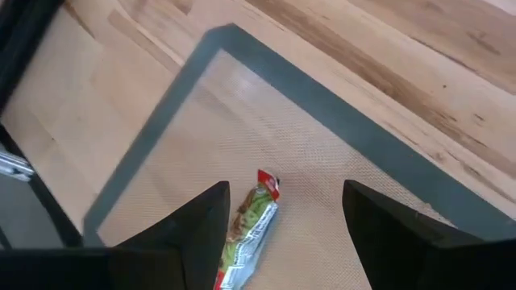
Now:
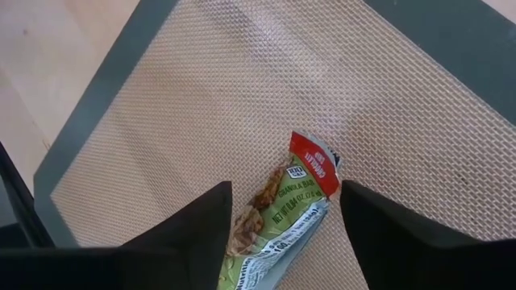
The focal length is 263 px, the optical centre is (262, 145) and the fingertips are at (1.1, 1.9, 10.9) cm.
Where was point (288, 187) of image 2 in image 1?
[256, 198]
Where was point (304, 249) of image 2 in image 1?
[271, 237]
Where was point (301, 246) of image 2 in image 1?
[267, 234]
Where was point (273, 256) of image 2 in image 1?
[253, 241]
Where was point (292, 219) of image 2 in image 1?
[259, 215]
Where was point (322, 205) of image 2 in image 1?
[273, 205]
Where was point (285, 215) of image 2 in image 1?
[255, 213]
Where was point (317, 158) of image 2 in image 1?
[270, 182]
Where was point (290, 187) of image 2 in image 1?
[257, 198]
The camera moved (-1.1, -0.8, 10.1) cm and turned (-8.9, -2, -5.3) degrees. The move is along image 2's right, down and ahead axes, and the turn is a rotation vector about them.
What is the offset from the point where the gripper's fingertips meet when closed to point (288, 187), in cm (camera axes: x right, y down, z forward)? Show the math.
Same point in image 1: (256, 198)
Lens distortion: small
Corrected for the turn = (256, 198) rotated by (8.9, 2, 5.3) degrees = (262, 156)
Disparity in y = 156 - 187 = -31 px
Pixels from centre = 156 - 145 = 11 px
Depth = (focal length * move down - pixels from centre * move ahead) / disparity = (263 * (-0.8) - 11 * 10.1) / (-31) = (-210.4 - 111.1) / (-31) = -321.5 / (-31) = 10.4 cm
Right of the camera = (x - centre x) * depth / focal length = (288 - 262) * 10.4 / 263 = 1.0 cm
Down from the camera = (y - centre y) * depth / focal length = (187 - 145) * 10.4 / 263 = 1.7 cm
From the fingertips = (right, down, depth) - fingertips = (1.0, 1.7, 10.4) - (1.1, 1.9, 10.9) = (-0.1, -0.2, -0.5) cm
Would closing now pinch that exact spot? yes
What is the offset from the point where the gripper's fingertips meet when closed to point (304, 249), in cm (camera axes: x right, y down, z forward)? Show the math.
Same point in image 1: (271, 237)
Lens distortion: small
Corrected for the turn = (271, 237) rotated by (8.9, 2, 5.3) degrees = (273, 194)
Disparity in y = 194 - 249 = -55 px
Pixels from centre = 194 - 145 = 49 px
Depth = (focal length * move down - pixels from centre * move ahead) / disparity = (263 * (-0.8) - 49 * 10.1) / (-55) = (-210.4 - 494.9) / (-55) = -705.3 / (-55) = 12.8 cm
Right of the camera = (x - centre x) * depth / focal length = (304 - 262) * 12.8 / 263 = 2.0 cm
Down from the camera = (y - centre y) * depth / focal length = (249 - 145) * 12.8 / 263 = 5.1 cm
From the fingertips = (right, down, depth) - fingertips = (2.0, 5.1, 12.8) - (1.1, 1.9, 10.9) = (0.9, 3.2, 1.9) cm
Would closing now pinch that exact spot? no
